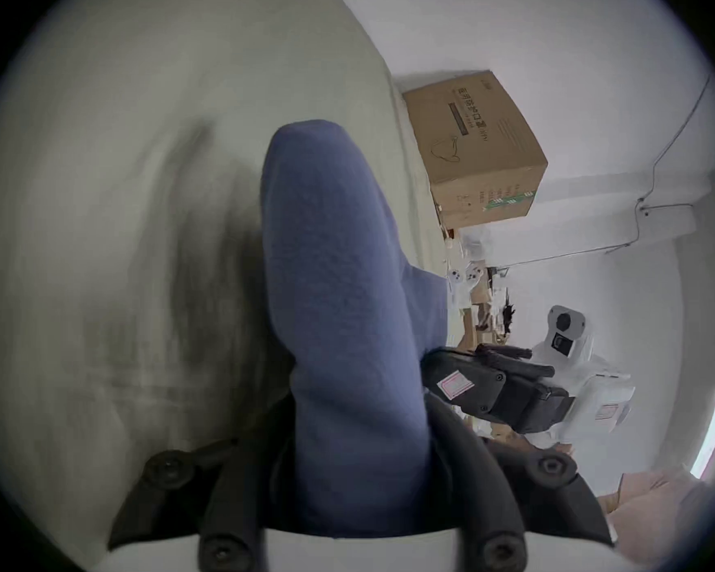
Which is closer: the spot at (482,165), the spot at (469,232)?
the spot at (482,165)
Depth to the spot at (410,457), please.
approx. 0.056 m
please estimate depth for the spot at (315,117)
approx. 0.140 m
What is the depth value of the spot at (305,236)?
approx. 0.061 m
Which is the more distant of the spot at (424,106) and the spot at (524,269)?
the spot at (524,269)
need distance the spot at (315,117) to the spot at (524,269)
approx. 3.087 m
